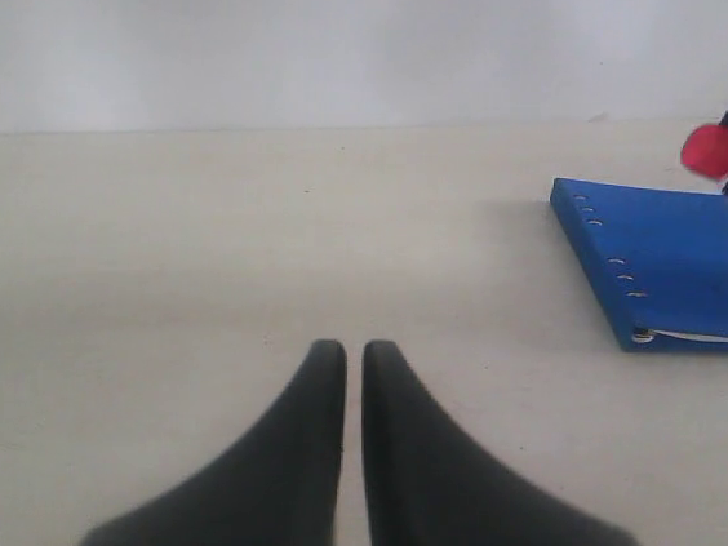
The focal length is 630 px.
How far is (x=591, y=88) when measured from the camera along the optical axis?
70.2cm

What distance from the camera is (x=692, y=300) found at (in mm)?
424

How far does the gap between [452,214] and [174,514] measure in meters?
0.492

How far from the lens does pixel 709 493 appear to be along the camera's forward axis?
12.58 inches

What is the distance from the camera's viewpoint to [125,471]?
12.77 inches

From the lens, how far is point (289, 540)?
2.15 inches

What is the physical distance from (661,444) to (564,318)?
105 mm

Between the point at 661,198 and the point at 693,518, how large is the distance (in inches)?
12.00

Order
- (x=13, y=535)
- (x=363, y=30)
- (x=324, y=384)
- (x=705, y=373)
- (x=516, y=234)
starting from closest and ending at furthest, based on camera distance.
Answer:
(x=324, y=384) → (x=13, y=535) → (x=705, y=373) → (x=516, y=234) → (x=363, y=30)

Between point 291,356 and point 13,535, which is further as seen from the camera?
point 291,356

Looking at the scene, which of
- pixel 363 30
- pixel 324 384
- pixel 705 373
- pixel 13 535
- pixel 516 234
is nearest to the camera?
pixel 324 384

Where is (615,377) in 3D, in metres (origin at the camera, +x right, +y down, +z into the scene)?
(0.148, 0.061, 0.382)

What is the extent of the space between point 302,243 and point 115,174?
0.216 metres

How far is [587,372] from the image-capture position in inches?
15.19

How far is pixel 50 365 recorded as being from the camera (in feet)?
1.258

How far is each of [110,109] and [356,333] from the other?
41.3 cm

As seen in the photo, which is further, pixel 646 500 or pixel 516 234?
pixel 516 234

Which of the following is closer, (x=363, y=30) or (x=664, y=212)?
(x=664, y=212)

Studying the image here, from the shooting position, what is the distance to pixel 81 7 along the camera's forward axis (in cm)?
59.1

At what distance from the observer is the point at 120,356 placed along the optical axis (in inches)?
15.37

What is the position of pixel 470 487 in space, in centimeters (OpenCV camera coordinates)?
(1.1, 2.2, 6.7)

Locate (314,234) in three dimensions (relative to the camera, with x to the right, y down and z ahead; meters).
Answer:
(-0.040, -0.031, 0.509)

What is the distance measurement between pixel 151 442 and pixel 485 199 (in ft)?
1.141
